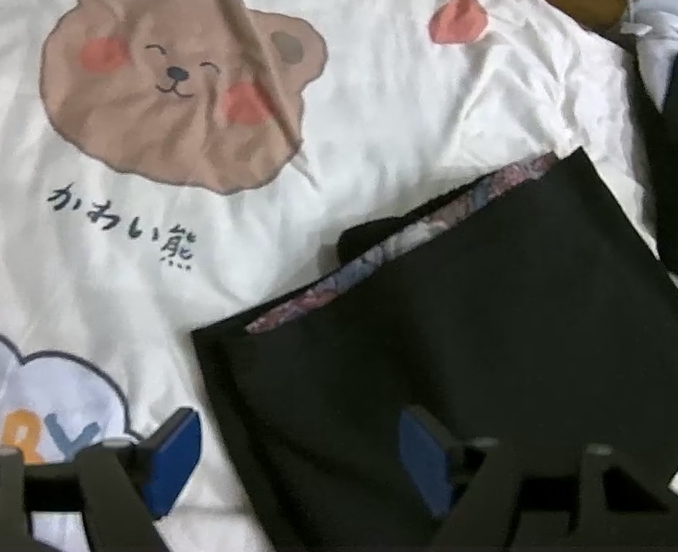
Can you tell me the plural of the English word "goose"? The plural of "goose" is "geese".
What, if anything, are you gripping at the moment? My gripper's jaws are open and don't appear to be holding anything.
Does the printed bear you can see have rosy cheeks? Yes, it does.
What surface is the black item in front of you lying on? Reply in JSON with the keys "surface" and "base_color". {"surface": "printed fabric sheet", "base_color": "white"}
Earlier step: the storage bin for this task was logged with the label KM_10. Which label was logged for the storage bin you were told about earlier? The storage bin was logged with the label KM_10.
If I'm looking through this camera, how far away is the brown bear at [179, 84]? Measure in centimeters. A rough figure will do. 31 centimetres.
